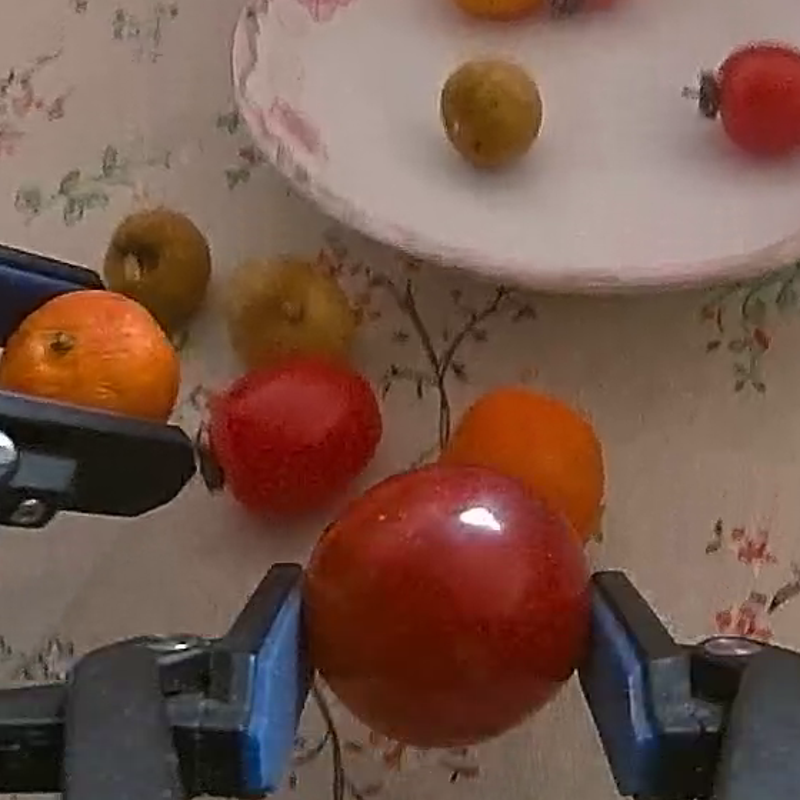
Question: Teleop here, how wide is the big red tomato at pixel column 450, row 606 so I can set the jaws?
Answer: 1.4 inches

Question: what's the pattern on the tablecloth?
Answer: floral, with small sprigs and branches

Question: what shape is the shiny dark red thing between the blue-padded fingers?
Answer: It's round, like a ball.

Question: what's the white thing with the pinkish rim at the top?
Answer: It's a plate.

